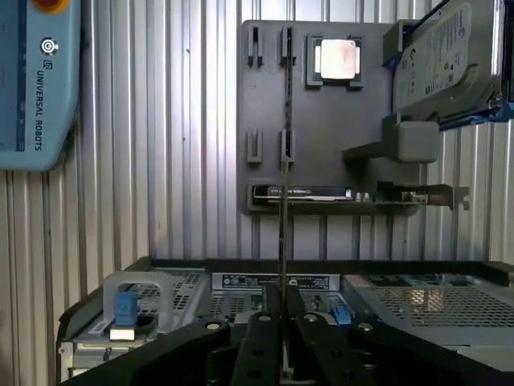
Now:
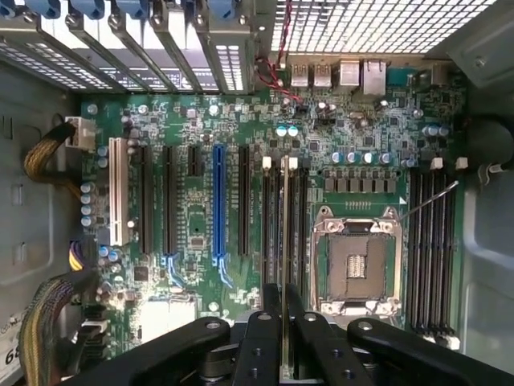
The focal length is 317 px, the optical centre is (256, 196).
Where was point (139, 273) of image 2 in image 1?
out of view
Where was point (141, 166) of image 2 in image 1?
hidden
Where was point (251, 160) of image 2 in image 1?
hidden
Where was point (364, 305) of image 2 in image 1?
out of view
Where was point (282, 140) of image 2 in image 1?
hidden
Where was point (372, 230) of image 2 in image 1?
out of view
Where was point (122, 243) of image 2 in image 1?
out of view
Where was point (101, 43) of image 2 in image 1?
hidden
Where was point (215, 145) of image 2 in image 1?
hidden
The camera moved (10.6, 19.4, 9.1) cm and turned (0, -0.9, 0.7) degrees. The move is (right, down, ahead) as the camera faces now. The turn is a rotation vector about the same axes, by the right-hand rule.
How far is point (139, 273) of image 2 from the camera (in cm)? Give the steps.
In image 1: out of view, so can't triangulate
Depth: about 26.7 cm
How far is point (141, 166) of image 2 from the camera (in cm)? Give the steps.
In image 1: hidden, so can't triangulate
Depth: about 25.4 cm
